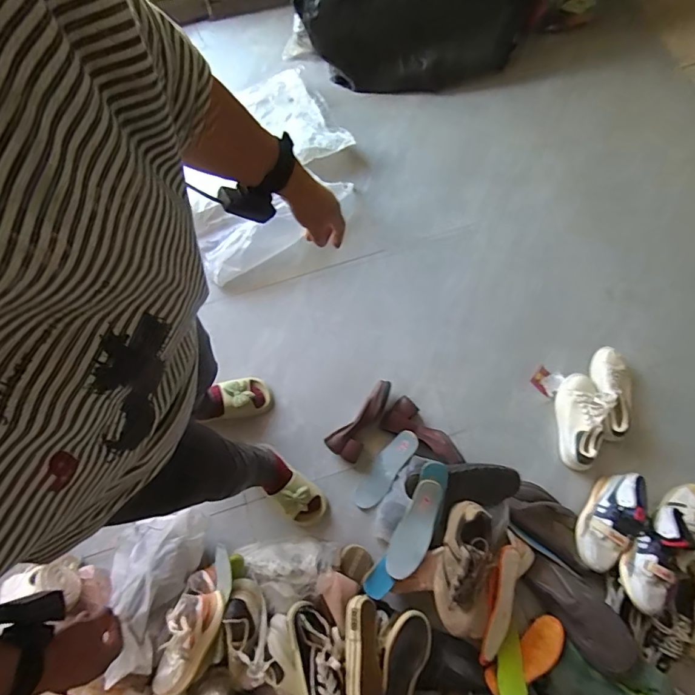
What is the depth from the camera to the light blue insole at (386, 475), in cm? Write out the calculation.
Edge pixels: (412, 432), (359, 508)
Actual size parallel to the image plane ≈ 24.8 cm
Size in the image = √((412 - 359)² + (508 - 432)²) = 93 px
Focal length ≈ 450 px
Depth = focal length · actual size / size in the image = 450 · 24.8 / 93 = 120.0 cm
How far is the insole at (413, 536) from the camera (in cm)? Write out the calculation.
Edge pixels: (439, 484), (392, 578)
Actual size parallel to the image plane ≈ 24.8 cm
Size in the image = √((439 - 392)² + (578 - 484)²) = 105 px
Depth = focal length · actual size / size in the image = 450 · 24.8 / 105 = 106.3 cm
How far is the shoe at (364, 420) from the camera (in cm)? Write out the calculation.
Edge pixels: (391, 384), (329, 450)
Actual size parallel to the image plane ≈ 24.6 cm
Size in the image = √((391 - 329)² + (450 - 384)²) = 91 px
Depth = focal length · actual size / size in the image = 450 · 24.6 / 91 = 121.6 cm
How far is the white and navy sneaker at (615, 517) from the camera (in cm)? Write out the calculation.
Edge pixels: (637, 473), (589, 569)
Actual size parallel to the image plane ≈ 26.6 cm
Size in the image = √((637 - 589)² + (569 - 473)²) = 107 px
Depth = focal length · actual size / size in the image = 450 · 26.6 / 107 = 111.9 cm
